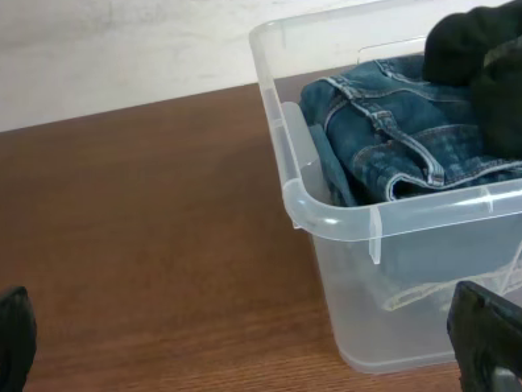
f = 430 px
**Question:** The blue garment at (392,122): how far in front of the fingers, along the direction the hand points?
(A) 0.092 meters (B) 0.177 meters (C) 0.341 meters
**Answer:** B

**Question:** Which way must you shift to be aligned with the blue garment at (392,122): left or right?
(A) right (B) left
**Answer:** A

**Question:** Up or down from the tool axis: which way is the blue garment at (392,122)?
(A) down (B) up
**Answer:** A

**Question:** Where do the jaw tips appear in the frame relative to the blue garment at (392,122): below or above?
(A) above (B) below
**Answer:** B

